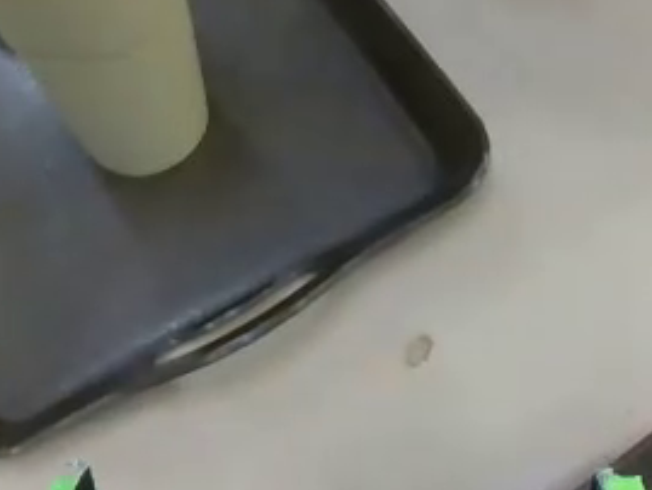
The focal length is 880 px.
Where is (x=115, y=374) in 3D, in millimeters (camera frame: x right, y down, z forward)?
(-94, 58, 383)

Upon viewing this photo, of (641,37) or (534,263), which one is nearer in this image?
(534,263)

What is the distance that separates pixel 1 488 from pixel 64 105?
17.3 centimetres

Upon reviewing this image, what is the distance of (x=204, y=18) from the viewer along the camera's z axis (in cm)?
46.0

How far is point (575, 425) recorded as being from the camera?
363 mm

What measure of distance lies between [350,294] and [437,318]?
0.041 metres

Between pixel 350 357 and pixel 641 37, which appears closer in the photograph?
pixel 350 357

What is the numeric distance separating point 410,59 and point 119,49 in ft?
0.508

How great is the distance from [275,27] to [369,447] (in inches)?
8.78

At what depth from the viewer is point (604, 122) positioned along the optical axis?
420 millimetres

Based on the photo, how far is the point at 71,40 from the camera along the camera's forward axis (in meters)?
0.306

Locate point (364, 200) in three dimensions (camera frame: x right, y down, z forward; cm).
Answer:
(1.8, -2.1, 41.1)

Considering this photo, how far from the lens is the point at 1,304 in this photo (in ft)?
1.317

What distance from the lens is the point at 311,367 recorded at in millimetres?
383

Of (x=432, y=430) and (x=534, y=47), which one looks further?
(x=534, y=47)

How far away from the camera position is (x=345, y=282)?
0.398 metres

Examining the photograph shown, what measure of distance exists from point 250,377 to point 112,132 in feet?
0.406

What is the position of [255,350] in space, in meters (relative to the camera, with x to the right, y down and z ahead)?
(-0.031, 0.047, 0.388)

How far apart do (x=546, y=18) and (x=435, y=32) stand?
0.061 meters

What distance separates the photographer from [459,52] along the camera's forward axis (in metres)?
0.441

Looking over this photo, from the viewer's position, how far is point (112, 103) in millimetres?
353
